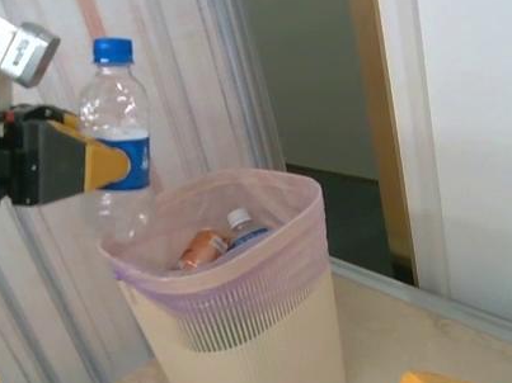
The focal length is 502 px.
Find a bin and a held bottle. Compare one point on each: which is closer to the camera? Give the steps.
Bin: pixel (254, 345), depth ≈ 54.3 cm
Held bottle: pixel (115, 136), depth ≈ 37.8 cm
Depths: 37.8 < 54.3
Closer to the camera: held bottle
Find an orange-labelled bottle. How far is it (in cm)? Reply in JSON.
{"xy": [199, 247], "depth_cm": 70.4}
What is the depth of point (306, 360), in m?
0.59
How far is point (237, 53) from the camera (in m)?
0.90
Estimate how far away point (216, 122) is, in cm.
92.9
